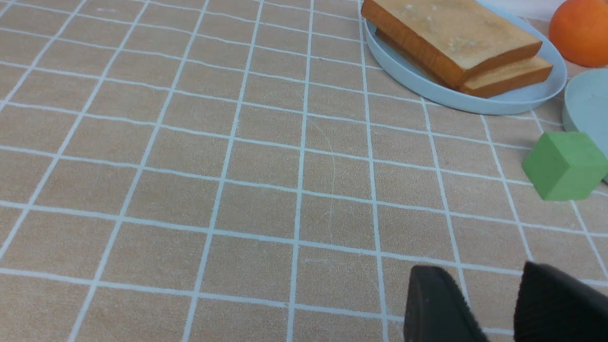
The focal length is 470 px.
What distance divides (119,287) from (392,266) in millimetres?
145

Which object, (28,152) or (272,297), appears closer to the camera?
(272,297)

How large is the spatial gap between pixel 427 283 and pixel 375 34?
1.210ft

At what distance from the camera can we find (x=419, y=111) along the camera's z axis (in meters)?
0.377

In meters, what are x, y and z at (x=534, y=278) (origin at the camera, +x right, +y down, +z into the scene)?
(0.053, 0.025, 0.110)

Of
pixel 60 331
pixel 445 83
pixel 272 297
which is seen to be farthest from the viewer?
pixel 445 83

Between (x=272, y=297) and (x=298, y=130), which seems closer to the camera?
(x=272, y=297)

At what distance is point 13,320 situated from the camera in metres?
0.209

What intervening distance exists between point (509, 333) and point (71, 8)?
0.391 m

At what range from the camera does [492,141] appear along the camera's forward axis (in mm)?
368

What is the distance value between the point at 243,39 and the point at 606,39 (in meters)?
0.340

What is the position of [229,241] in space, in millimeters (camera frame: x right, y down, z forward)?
(-41, 39, 260)

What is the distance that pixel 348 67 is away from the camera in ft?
1.323

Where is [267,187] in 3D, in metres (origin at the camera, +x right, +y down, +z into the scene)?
(-0.022, 0.010, 0.293)

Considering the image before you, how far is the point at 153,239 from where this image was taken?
0.826 ft

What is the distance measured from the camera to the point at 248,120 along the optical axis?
333mm

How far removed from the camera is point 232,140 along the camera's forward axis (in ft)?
1.034

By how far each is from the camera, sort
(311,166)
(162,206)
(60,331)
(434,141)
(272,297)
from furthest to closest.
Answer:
1. (434,141)
2. (311,166)
3. (162,206)
4. (272,297)
5. (60,331)

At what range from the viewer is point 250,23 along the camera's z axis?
1.388 ft

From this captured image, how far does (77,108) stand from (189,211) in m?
0.111

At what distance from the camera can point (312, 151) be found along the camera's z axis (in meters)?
0.323

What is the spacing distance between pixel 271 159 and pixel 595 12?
1.168 feet

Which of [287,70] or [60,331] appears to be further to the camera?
[287,70]
